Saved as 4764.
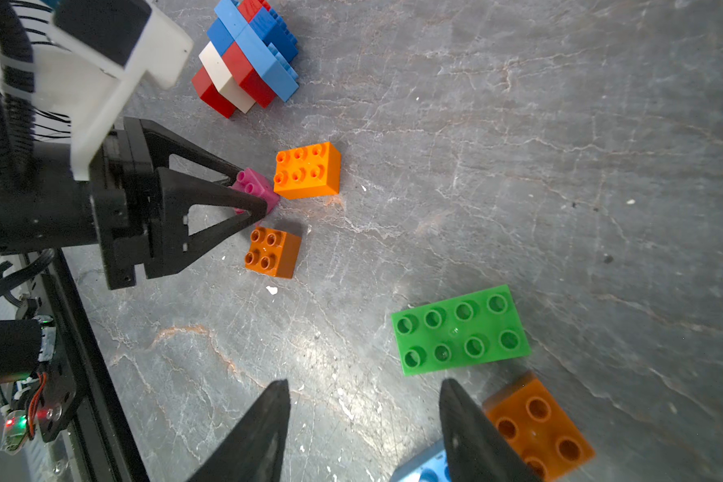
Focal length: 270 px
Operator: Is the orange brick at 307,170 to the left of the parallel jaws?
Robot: yep
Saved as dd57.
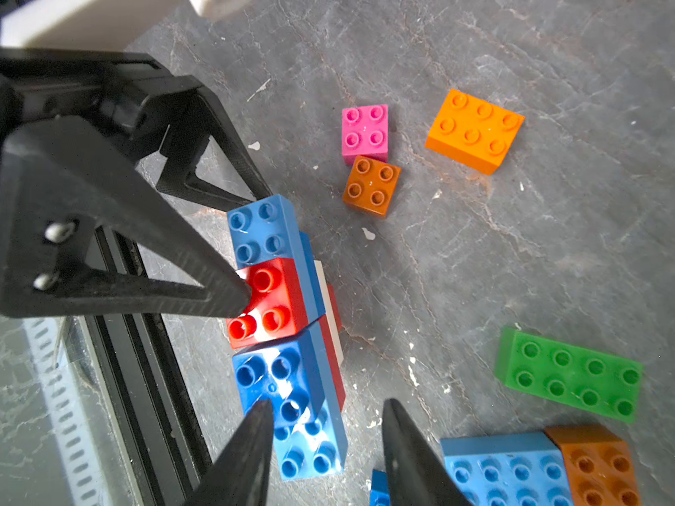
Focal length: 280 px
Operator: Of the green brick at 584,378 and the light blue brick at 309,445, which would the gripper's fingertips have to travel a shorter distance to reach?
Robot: the light blue brick
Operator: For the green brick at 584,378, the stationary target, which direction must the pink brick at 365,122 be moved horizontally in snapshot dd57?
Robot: right
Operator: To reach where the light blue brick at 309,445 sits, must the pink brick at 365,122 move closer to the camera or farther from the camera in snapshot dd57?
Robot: closer
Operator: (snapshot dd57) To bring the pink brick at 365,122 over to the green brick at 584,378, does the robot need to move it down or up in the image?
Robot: down
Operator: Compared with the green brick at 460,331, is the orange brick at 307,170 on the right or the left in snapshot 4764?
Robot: left
